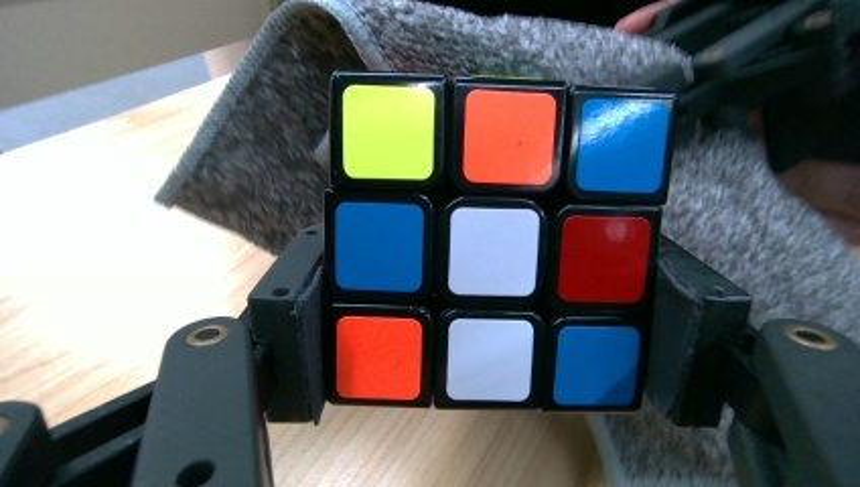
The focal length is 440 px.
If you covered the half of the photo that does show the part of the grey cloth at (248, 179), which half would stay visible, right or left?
Right.

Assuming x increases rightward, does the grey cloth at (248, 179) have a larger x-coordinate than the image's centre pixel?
No.

